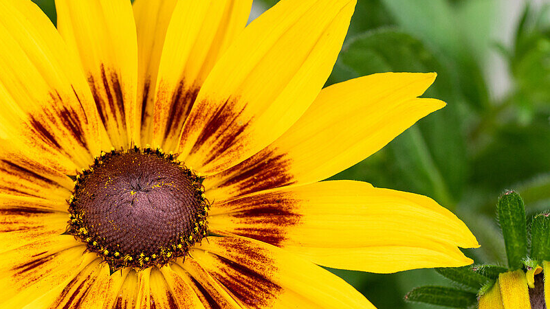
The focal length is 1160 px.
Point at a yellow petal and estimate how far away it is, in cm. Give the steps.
Location: (350, 226)
Edges: (211, 210), (476, 244)
Span in the image = √((476 − 211)² + (244 − 210)²) = 267 px
Physical span ≈ 3.9 cm
Distance from the camera = focal length × physical span ÷ span in the image = 1160 × 3.9 ÷ 267 = 16.9 cm
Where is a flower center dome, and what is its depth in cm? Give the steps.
Location: (138, 208)
Edges: (70, 205), (207, 210)
Span in the image = √((207 − 70)² + (210 − 205)²) = 137 px
Physical span ≈ 2.2 cm
Distance from the camera = focal length × physical span ÷ span in the image = 1160 × 2.2 ÷ 137 = 18.6 cm
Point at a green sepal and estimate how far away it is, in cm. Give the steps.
Location: (513, 228)
Edges: (509, 190), (518, 269)
Span in the image = √((518 − 509)² + (269 − 190)²) = 80 px
Physical span ≈ 1.2 cm
Distance from the camera = focal length × physical span ÷ span in the image = 1160 × 1.2 ÷ 80 = 17.4 cm
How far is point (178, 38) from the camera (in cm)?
17.3
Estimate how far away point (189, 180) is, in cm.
18.5
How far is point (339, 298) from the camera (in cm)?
16.9
